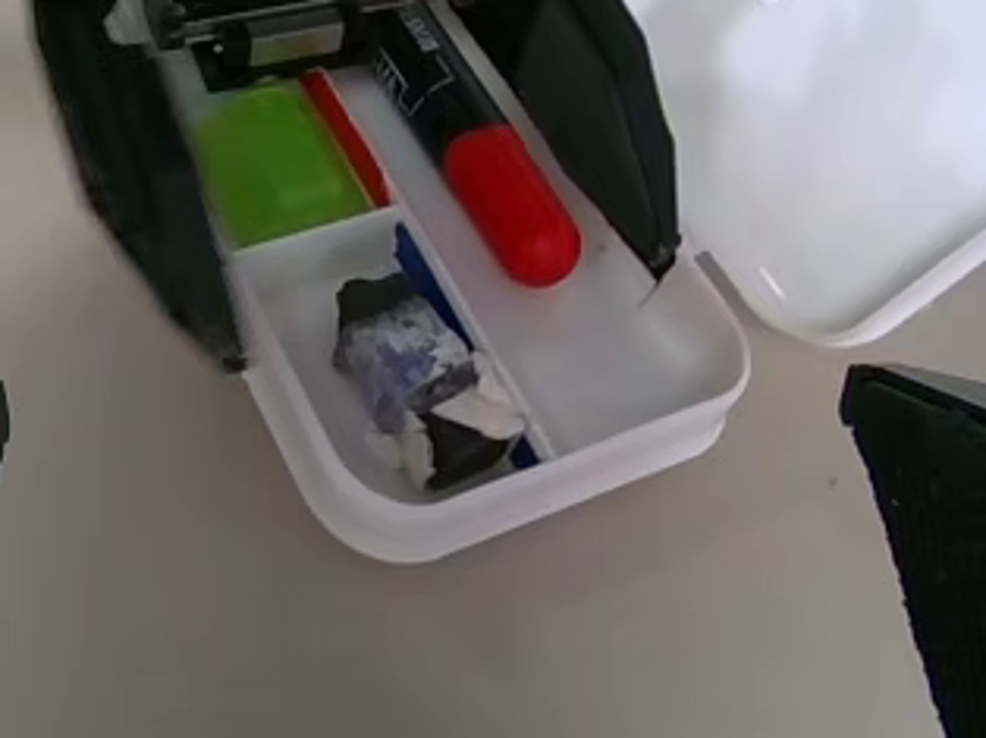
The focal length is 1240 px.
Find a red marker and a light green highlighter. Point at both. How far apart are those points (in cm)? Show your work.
Red marker: pixel (491, 174), depth ≈ 24.5 cm
Light green highlighter: pixel (274, 168), depth ≈ 24.2 cm
Gap in the image plane ≈ 4.3 cm
Depth gap = 24.5 − 24.2 = 0.3 cm
Straight-line distance = √(gap in the image plane² + depth gap²) = √(4.3² + 0.3²) = 4.3 cm
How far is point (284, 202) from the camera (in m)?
0.239
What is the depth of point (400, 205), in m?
0.241
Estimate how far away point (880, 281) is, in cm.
22.4
